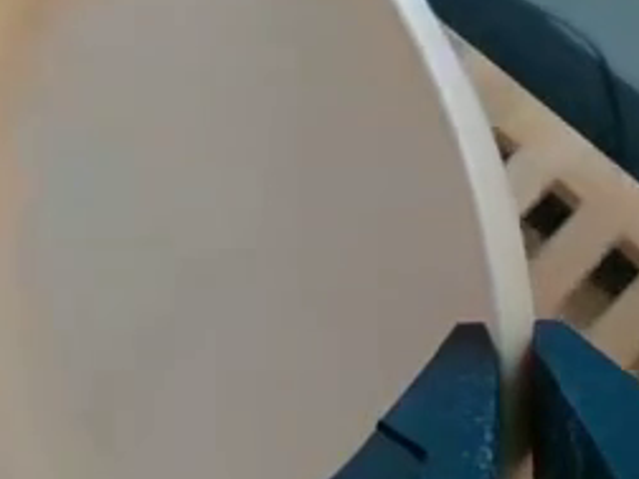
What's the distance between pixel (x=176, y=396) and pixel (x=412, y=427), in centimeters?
11.2 cm
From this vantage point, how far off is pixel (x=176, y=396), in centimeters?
17.9 cm
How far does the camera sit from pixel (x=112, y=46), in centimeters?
18.2 cm
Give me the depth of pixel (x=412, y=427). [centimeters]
7.4 cm
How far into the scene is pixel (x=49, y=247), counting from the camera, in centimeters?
20.4 cm
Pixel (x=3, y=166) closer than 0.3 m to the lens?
Yep
